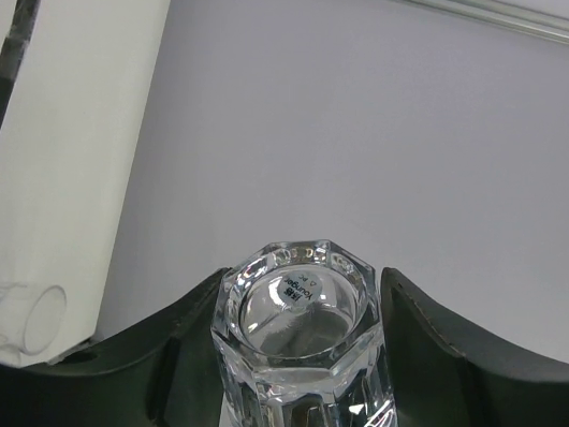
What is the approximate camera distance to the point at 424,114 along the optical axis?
2.394 ft

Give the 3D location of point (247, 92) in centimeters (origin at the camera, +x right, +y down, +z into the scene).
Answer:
(-6.4, -21.1, 74.0)

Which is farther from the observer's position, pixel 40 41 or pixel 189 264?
pixel 189 264

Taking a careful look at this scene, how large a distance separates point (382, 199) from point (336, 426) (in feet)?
2.095

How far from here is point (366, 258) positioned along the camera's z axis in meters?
0.726

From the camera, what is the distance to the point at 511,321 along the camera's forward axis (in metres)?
0.711

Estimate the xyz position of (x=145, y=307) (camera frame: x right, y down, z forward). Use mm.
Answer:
(-241, 163, 734)

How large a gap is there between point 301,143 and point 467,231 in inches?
12.99

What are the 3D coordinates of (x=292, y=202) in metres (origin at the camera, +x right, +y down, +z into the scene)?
(0.015, -0.019, 0.733)

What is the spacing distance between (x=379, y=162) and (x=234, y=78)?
292mm

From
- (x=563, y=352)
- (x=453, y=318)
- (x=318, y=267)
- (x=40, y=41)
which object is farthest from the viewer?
(x=563, y=352)

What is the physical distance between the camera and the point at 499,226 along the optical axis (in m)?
0.716

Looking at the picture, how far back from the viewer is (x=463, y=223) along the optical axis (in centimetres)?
71.9

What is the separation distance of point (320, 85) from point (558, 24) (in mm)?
419

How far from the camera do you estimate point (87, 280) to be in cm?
61.4

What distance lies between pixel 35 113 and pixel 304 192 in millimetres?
424

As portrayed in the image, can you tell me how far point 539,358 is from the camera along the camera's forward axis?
2.62 inches

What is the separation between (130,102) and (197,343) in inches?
23.40

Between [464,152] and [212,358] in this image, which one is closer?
[212,358]

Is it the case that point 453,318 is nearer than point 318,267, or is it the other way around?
point 453,318

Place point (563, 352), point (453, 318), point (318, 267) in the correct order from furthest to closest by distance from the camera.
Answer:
point (563, 352) > point (318, 267) > point (453, 318)

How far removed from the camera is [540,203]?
2.341 feet

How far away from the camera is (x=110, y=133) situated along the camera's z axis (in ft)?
1.914
